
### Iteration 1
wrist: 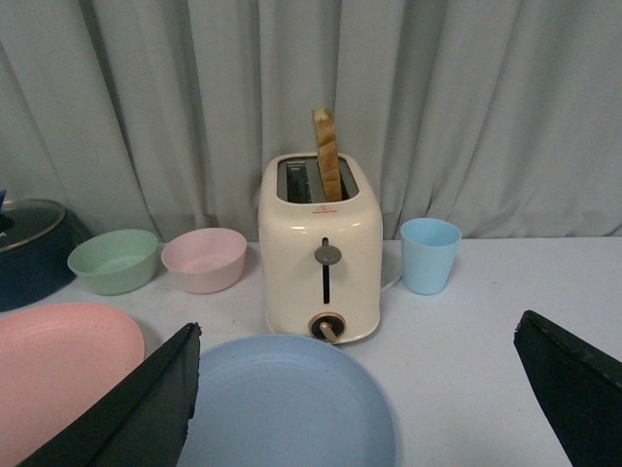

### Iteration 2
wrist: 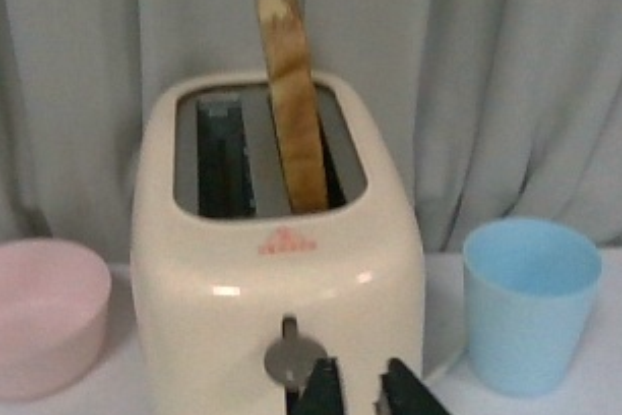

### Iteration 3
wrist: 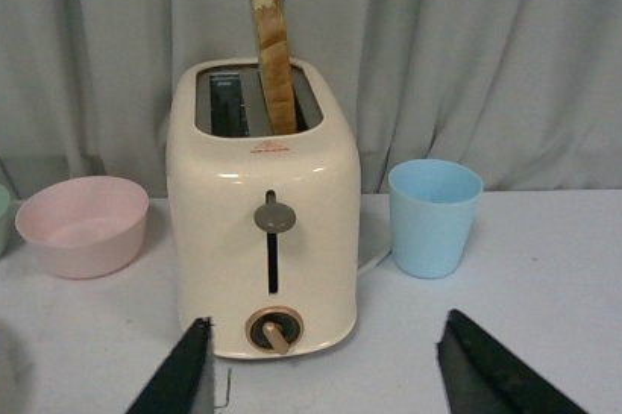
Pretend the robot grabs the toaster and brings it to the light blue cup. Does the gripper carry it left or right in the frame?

right

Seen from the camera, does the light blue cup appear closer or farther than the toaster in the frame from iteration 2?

farther

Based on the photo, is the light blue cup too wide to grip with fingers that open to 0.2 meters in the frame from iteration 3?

no

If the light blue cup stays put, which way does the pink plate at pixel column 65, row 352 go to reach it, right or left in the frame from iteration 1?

right

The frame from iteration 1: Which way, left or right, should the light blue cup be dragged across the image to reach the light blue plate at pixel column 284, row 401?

left

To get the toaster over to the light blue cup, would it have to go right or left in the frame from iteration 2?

right

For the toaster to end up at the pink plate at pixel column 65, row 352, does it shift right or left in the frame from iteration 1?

left

